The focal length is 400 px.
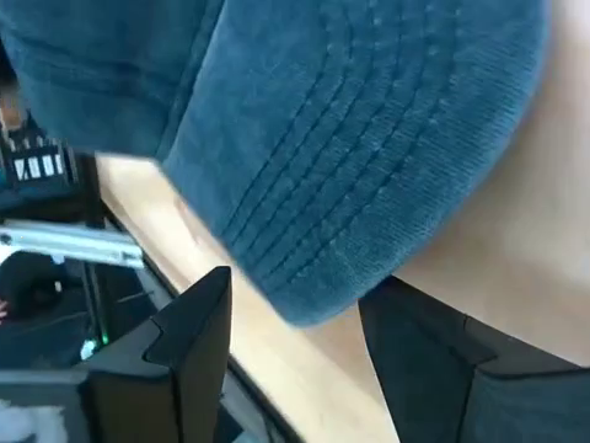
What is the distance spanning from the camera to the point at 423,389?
75mm

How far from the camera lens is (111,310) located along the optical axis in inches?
18.25

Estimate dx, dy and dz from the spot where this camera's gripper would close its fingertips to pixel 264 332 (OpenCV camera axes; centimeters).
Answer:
(-1.8, 3.9, 9.6)

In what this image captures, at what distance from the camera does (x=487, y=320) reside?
0.361 feet

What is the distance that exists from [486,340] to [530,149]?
47mm

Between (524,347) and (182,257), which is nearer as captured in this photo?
(524,347)

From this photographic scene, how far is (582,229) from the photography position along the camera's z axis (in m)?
0.089

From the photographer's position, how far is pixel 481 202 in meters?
0.103

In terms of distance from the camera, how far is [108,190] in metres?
0.384

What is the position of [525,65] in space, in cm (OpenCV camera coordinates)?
(4.4, -3.0, 8.0)

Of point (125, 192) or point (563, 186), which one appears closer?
point (563, 186)

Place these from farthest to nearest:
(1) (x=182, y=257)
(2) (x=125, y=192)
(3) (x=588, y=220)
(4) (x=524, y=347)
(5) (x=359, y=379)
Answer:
(2) (x=125, y=192)
(1) (x=182, y=257)
(5) (x=359, y=379)
(3) (x=588, y=220)
(4) (x=524, y=347)

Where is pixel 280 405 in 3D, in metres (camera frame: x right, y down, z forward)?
(-0.008, 0.098, 0.212)

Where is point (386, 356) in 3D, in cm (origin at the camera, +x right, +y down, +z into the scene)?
(2.0, 3.0, 9.0)

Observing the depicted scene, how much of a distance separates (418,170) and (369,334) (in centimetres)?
4.1

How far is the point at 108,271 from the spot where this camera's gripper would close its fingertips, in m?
0.378

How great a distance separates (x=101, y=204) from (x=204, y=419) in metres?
0.387

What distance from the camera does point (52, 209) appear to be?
37.6 centimetres

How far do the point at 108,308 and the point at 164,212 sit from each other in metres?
0.249

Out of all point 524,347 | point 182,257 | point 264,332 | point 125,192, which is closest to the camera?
point 524,347

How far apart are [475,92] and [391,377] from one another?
62mm

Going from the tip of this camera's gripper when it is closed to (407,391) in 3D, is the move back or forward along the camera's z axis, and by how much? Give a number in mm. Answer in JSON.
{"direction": "back", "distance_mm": 29}

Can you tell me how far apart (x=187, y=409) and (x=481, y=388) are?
0.044 meters

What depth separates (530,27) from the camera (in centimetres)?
7.9

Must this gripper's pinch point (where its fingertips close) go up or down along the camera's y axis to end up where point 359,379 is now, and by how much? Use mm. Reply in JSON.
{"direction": "down", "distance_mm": 42}

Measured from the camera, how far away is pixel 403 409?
82mm

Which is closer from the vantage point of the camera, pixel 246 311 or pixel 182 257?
pixel 246 311
